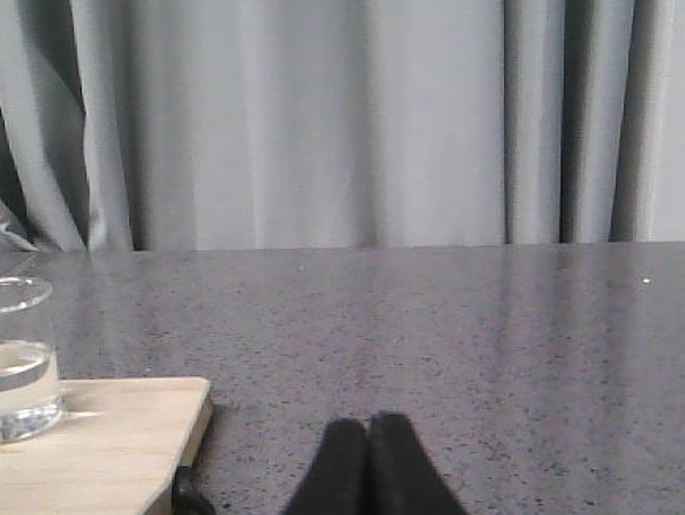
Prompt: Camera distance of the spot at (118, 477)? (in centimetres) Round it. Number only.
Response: 31

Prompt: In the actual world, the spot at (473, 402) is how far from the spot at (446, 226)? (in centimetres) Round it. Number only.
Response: 33

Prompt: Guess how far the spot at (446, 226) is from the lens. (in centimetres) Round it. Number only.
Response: 71

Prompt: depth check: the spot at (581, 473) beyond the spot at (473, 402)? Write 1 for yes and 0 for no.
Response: 0

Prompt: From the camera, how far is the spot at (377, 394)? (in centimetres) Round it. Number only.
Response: 41

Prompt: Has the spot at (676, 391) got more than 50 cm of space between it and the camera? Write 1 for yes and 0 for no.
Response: 0

